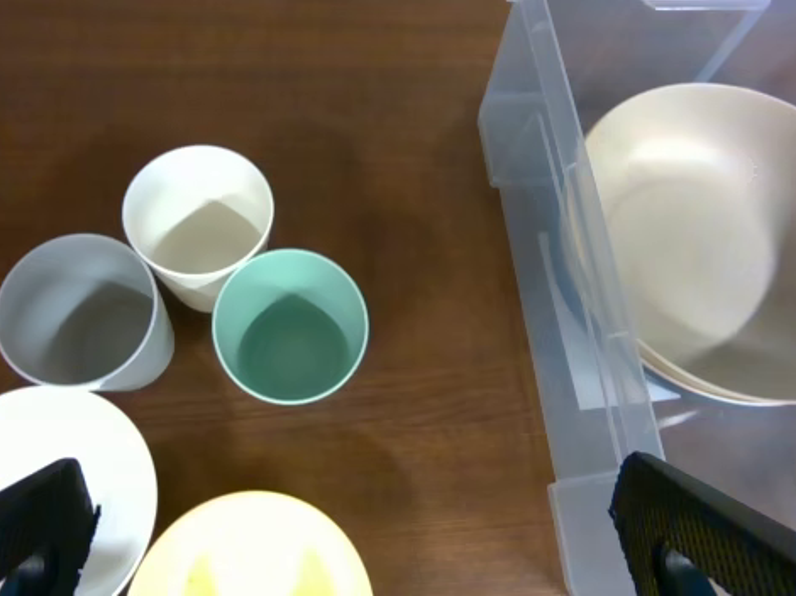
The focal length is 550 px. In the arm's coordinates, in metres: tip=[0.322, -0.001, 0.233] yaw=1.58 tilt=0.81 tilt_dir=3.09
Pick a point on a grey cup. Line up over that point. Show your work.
Grey cup: at (80, 319)
Where the gripper would land: (326, 491)
Error right in the picture ~ -0.149 m
Error up in the picture ~ 0.093 m
Picture right, in the arm's axes = (cos(yaw), sin(yaw)) = (cos(1.58), sin(1.58)) = (-0.009, 1.000)
Picture up, in the arm's axes = (-sin(yaw), cos(yaw)) = (-1.000, -0.009)
Move = error right * picture right + error up * picture up = -0.149 * (-0.009, 1.000) + 0.093 * (-1.000, -0.009) = (-0.092, -0.150) m
New position = tip + move = (0.322, -0.001) + (-0.092, -0.150) = (0.230, -0.151) m
Distance to move = sqrt((-0.092)**2 + (-0.150)**2) = 0.176 m
Lined up already (within 0.02 m)? 0.176 >= 0.02, so no
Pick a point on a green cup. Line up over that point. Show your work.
Green cup: at (292, 314)
Where the gripper would land: (326, 491)
Error right in the picture ~ -0.025 m
Error up in the picture ~ 0.103 m
Picture right, in the arm's axes = (cos(yaw), sin(yaw)) = (cos(1.58), sin(1.58)) = (-0.009, 1.000)
Picture up, in the arm's axes = (-sin(yaw), cos(yaw)) = (-1.000, -0.009)
Move = error right * picture right + error up * picture up = -0.025 * (-0.009, 1.000) + 0.103 * (-1.000, -0.009) = (-0.103, -0.026) m
New position = tip + move = (0.322, -0.001) + (-0.103, -0.026) = (0.219, -0.027) m
Distance to move = sqrt((-0.103)**2 + (-0.026)**2) = 0.106 m
Lined up already (within 0.02 m)? 0.106 >= 0.02, so no
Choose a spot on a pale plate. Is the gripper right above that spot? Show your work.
Pale plate: at (36, 425)
Where the gripper would land: (326, 491)
Error right in the picture ~ -0.157 m
Error up in the picture ~ 0.030 m
Picture right, in the arm's axes = (cos(yaw), sin(yaw)) = (cos(1.58), sin(1.58)) = (-0.009, 1.000)
Picture up, in the arm's axes = (-sin(yaw), cos(yaw)) = (-1.000, -0.009)
Move = error right * picture right + error up * picture up = -0.157 * (-0.009, 1.000) + 0.030 * (-1.000, -0.009) = (-0.029, -0.157) m
New position = tip + move = (0.322, -0.001) + (-0.029, -0.157) = (0.293, -0.158) m
Distance to move = sqrt((-0.029)**2 + (-0.157)**2) = 0.160 m
Lined up (within 0.02 m)? 0.160 >= 0.02, so no
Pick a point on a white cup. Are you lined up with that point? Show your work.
White cup: at (197, 198)
Where the gripper would land: (326, 491)
Error right in the picture ~ -0.083 m
Error up in the picture ~ 0.164 m
Picture right, in the arm's axes = (cos(yaw), sin(yaw)) = (cos(1.58), sin(1.58)) = (-0.009, 1.000)
Picture up, in the arm's axes = (-sin(yaw), cos(yaw)) = (-1.000, -0.009)
Move = error right * picture right + error up * picture up = -0.083 * (-0.009, 1.000) + 0.164 * (-1.000, -0.009) = (-0.163, -0.084) m
New position = tip + move = (0.322, -0.001) + (-0.163, -0.084) = (0.159, -0.085) m
Distance to move = sqrt((-0.163)**2 + (-0.084)**2) = 0.183 m
Lined up (within 0.02 m)? 0.183 >= 0.02, so no
